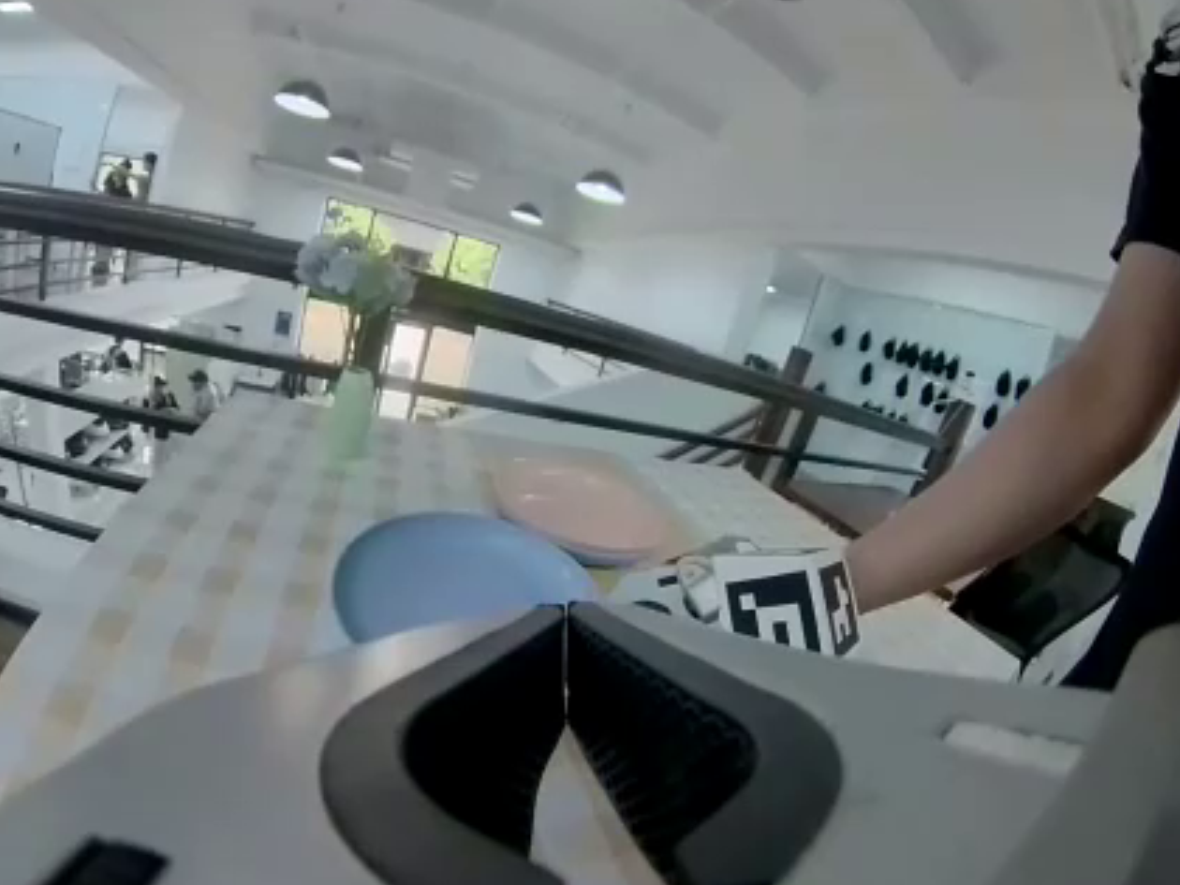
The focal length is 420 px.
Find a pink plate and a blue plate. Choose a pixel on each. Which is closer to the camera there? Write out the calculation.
Pink plate: at (591, 512), depth ~ 61.8 cm
Blue plate: at (411, 571), depth ~ 38.0 cm
Compare the depths: 38.0 < 61.8
Answer: blue plate
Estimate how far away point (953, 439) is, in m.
1.942
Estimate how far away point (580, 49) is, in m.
3.234
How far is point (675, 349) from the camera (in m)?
1.044
